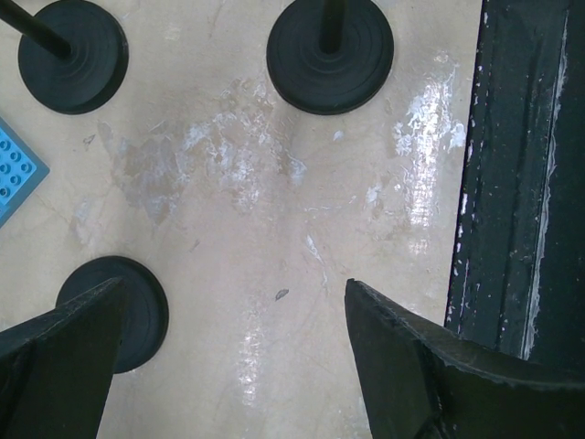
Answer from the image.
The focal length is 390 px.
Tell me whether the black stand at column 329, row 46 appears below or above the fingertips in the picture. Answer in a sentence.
In the picture, the black stand at column 329, row 46 is above the fingertips.

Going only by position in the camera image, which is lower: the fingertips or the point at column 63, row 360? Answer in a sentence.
The point at column 63, row 360 is lower in the camera image.

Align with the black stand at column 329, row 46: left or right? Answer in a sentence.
Measured against the claw, the black stand at column 329, row 46 lies right.

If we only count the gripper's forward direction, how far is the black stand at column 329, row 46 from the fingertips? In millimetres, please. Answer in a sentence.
Along the tool axis, the black stand at column 329, row 46 sits beyond the tool tip by 249 mm.

